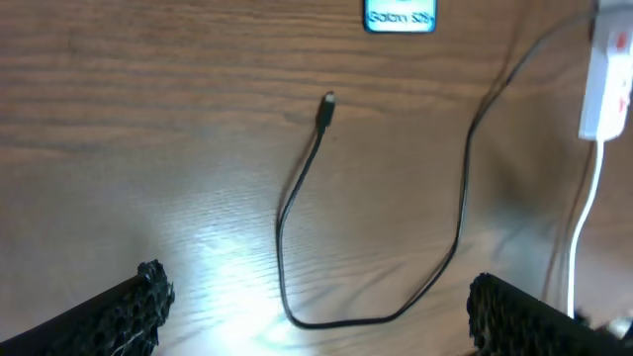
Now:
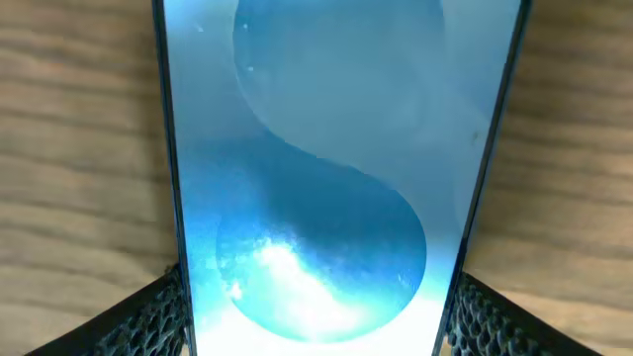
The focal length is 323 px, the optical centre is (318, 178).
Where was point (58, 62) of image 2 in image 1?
[248, 17]
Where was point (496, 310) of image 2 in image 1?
on the gripper
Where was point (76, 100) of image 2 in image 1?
[252, 28]
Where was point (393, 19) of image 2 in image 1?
out of view
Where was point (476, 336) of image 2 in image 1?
on the gripper
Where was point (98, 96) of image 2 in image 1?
[259, 26]
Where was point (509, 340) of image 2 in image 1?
on the gripper
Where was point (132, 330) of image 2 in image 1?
on the gripper
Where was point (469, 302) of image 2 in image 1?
on the gripper
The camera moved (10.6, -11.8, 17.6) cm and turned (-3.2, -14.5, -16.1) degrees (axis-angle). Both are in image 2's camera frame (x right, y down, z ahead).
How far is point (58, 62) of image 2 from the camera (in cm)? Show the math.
In image 1: (248, 17)
Lens distortion: small
Corrected for the turn = (248, 17) rotated by (3.2, 14.5, 16.1) degrees = (380, -7)
Shift in x = 380 - 58 = 322 px
Pixels from centre = 380 - 318 = 62 px
Depth = (focal length * move right - pixels from centre * move ahead) / shift = (323 * 10.6 - 62 * 17.6) / 322 = (3423.8 - 1091.2) / 322 = 2332.6 / 322 = 7.2 cm
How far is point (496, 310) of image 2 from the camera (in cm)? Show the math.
In image 1: it moves with the camera, so can't triangulate
Depth by eye ~ 7.4 cm
